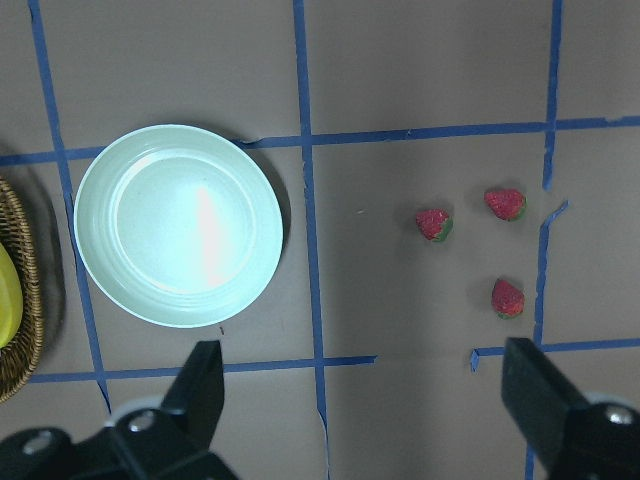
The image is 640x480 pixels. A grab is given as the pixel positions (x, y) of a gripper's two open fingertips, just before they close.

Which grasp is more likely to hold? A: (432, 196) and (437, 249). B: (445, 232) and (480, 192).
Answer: A

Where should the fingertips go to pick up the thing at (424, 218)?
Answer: [[416, 243], [450, 203]]

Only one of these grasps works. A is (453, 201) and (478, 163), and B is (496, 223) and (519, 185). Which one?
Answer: B

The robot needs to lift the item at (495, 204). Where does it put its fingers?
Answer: [[490, 226], [514, 178]]

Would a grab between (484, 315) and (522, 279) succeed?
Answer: Yes

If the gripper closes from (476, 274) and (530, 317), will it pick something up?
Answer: Yes

